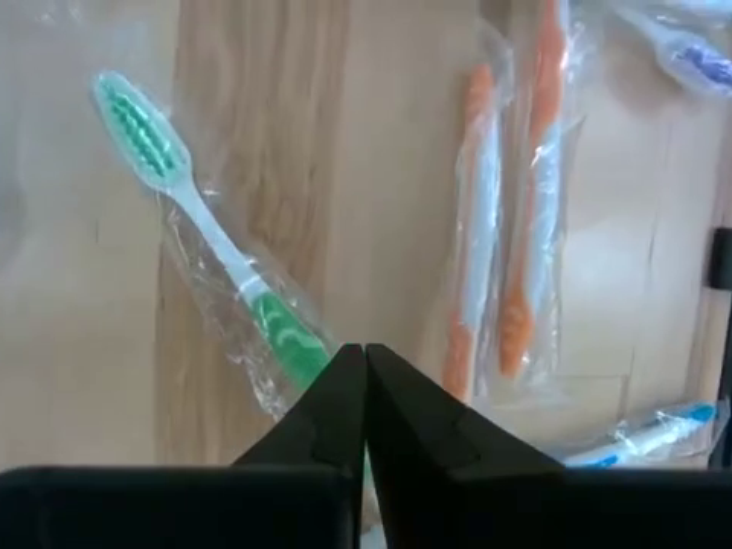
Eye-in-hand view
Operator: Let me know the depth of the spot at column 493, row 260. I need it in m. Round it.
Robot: 0.17
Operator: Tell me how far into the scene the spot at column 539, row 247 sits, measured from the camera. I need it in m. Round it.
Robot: 0.17
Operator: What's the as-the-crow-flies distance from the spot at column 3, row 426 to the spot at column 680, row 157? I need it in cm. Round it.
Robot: 24
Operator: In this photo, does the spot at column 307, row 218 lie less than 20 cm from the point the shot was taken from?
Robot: yes
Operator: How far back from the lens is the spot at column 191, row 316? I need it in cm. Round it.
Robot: 13
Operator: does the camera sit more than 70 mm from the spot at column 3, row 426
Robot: yes
